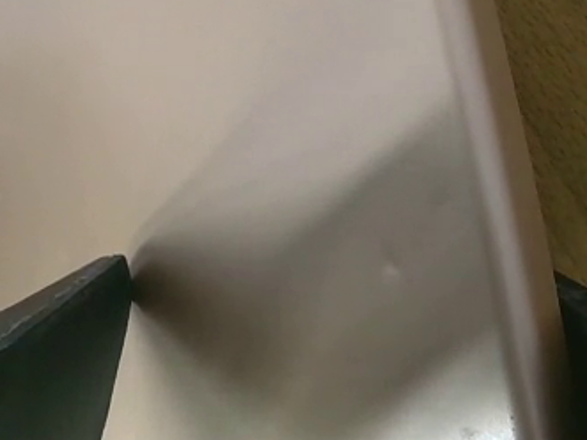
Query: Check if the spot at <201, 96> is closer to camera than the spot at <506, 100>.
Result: No
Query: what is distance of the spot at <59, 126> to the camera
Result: Looks like 16.0 cm.
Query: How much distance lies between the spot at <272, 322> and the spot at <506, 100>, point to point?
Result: That's roughly 5.4 cm.
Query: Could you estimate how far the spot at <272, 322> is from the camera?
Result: Around 12.1 cm.
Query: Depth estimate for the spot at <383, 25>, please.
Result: It's 10.9 cm away.
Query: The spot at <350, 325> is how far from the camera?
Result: It's 11.1 cm away.
